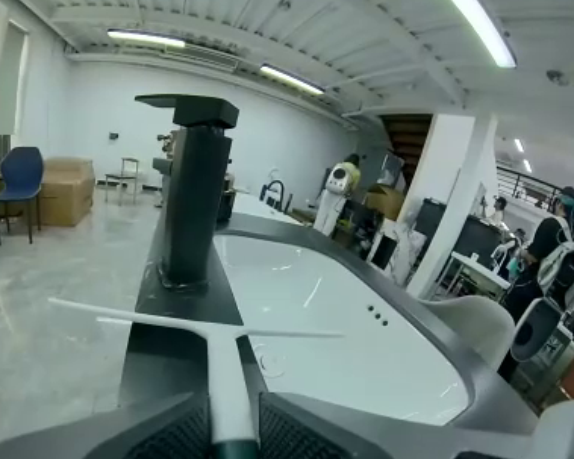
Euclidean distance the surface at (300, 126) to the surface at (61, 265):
6.0 m
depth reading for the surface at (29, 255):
1.3 m
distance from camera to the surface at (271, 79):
5.2 m
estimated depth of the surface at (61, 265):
1.4 m
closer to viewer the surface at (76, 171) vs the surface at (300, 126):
the surface at (76, 171)
